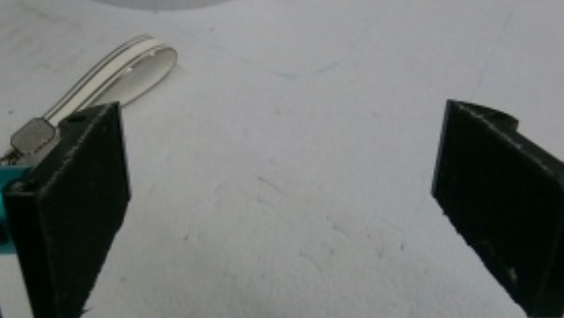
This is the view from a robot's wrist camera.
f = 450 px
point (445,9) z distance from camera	30 centimeters.
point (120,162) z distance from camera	10 centimeters.
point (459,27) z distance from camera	29 centimeters.
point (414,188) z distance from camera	21 centimeters.
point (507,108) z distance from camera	25 centimeters.
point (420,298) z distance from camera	17 centimeters.
